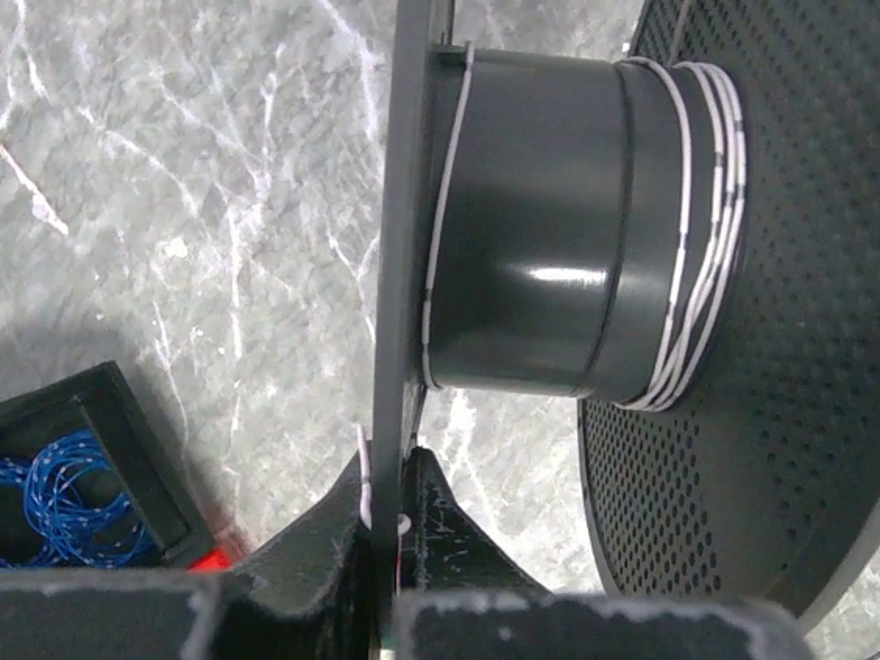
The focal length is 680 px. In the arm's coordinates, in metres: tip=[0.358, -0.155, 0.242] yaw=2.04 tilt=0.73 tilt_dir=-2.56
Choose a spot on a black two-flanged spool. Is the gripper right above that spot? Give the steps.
Black two-flanged spool: pixel (745, 484)
Where the gripper would land: (457, 342)
Error right in the picture ≈ 0.068 m
Error up in the picture ≈ 0.002 m
Picture right, in the arm's axes = (cos(yaw), sin(yaw)) = (cos(2.04), sin(2.04)) = (-0.452, 0.892)
Picture up, in the arm's axes = (-sin(yaw), cos(yaw)) = (-0.892, -0.452)
Move = error right · picture right + error up · picture up = 0.068 · (-0.452, 0.892) + 0.002 · (-0.892, -0.452) = (-0.033, 0.060) m
Target = tip + move = (0.358, -0.155) + (-0.033, 0.060) = (0.325, -0.095) m
Distance to move = √((-0.033)² + 0.060²) = 0.068 m
Lined up (within 0.02 m)? 0.068 ≥ 0.02, so no
